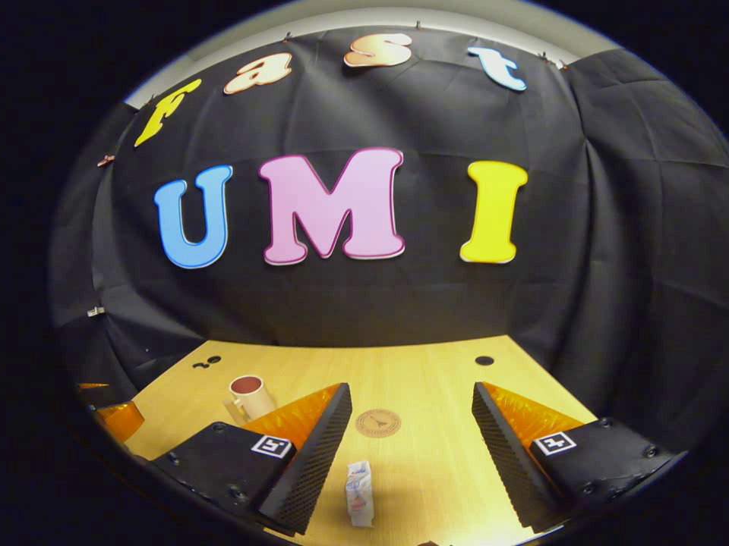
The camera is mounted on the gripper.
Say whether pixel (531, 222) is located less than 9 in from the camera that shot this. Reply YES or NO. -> NO.
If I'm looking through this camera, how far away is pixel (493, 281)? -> Roughly 24.7 in.
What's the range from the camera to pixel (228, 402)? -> Roughly 13.9 in.
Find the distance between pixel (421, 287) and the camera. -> Roughly 25.3 in.
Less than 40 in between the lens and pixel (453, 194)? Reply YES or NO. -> YES.
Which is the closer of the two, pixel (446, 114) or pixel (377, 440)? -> Pixel (377, 440).
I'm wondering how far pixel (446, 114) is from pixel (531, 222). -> Roughly 16.9 in.
